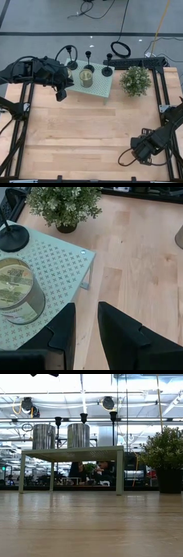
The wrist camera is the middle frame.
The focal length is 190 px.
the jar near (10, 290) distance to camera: 24.8 cm
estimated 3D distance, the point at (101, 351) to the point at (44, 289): 19.3 cm
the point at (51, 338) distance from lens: 6.3 cm
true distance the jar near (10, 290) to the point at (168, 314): 37.0 cm
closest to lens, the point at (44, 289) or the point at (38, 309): the point at (38, 309)
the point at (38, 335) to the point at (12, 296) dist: 19.8 cm
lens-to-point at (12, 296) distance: 24.3 cm
